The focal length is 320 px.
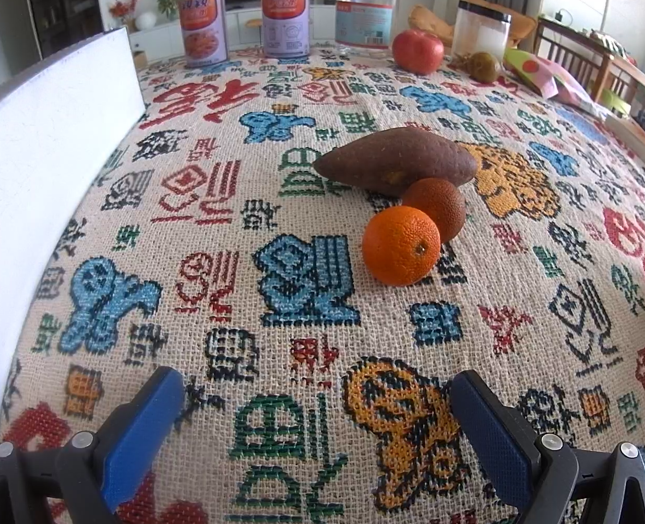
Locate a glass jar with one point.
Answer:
(366, 13)

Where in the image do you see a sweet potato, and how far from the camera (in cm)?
(397,165), 15.5 cm

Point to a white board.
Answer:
(6, 186)

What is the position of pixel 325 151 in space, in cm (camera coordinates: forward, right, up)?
(21.0, 0.2, 7.5)

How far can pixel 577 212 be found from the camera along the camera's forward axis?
185mm

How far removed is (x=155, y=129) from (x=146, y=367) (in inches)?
8.74

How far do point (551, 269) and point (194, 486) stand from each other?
199 millimetres

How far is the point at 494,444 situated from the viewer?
7.0cm

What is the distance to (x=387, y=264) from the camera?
124mm

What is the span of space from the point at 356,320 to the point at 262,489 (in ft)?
0.24

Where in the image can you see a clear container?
(481,32)

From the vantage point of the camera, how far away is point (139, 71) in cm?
40.3

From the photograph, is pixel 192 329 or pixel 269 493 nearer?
pixel 269 493

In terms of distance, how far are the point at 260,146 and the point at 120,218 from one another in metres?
0.11

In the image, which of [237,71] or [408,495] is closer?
[408,495]

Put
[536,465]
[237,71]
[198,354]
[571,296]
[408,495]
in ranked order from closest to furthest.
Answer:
[536,465], [408,495], [198,354], [571,296], [237,71]

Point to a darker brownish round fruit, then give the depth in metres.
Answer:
(437,201), 0.138 metres

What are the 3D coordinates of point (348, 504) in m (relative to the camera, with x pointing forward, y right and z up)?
(0.083, 0.009, -0.078)

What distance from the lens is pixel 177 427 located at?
0.10 meters

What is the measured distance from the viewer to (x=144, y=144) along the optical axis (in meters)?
0.22

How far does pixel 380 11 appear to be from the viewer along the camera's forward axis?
33.0 centimetres

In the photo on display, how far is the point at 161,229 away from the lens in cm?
16.0
